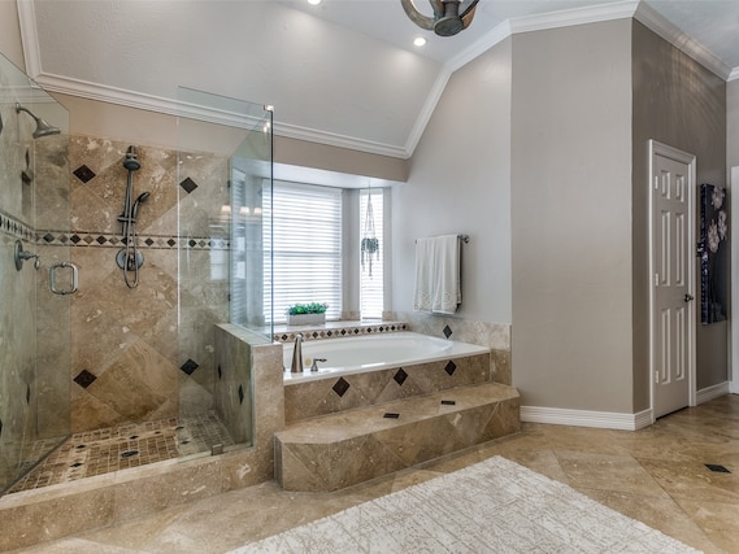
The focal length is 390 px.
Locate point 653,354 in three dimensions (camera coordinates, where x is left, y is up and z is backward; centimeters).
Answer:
(-214, -59, -296)

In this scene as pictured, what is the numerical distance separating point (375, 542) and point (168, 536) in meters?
0.91

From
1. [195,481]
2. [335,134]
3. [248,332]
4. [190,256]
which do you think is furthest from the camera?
[335,134]

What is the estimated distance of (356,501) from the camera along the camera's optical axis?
198 centimetres

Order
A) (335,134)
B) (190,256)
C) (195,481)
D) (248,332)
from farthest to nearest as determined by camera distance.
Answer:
(335,134) → (190,256) → (248,332) → (195,481)

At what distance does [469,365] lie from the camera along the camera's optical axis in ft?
10.1

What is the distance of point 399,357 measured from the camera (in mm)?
3720

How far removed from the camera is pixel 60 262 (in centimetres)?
267

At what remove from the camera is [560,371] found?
2.95 meters

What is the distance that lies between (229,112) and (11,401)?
2.11 m

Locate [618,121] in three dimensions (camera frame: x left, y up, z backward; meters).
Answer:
(-1.79, 1.12, -2.83)

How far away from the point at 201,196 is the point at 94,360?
4.65 ft

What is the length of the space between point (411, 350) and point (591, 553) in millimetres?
2268

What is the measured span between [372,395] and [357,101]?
8.43 ft

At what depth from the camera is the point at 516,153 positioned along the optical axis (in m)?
3.05

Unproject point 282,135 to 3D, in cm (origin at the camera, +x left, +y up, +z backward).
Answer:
(78, 127, -354)

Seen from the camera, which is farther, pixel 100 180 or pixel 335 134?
pixel 335 134

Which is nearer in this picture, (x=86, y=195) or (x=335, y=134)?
(x=86, y=195)

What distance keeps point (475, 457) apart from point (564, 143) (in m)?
2.32

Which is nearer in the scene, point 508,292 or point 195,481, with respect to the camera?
point 195,481

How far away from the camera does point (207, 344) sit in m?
3.01

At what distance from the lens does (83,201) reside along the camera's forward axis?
2.81 metres

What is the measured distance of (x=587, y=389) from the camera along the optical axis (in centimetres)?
290
